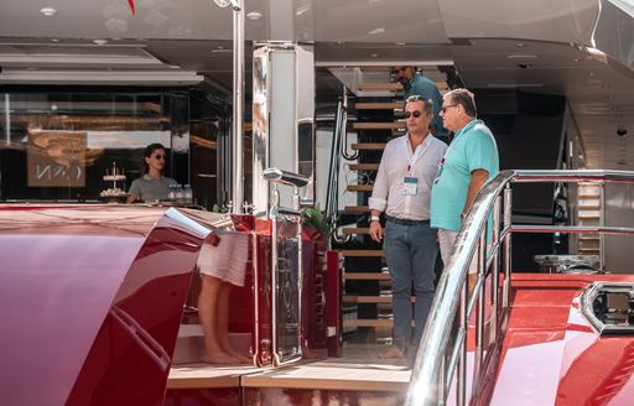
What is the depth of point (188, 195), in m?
14.48
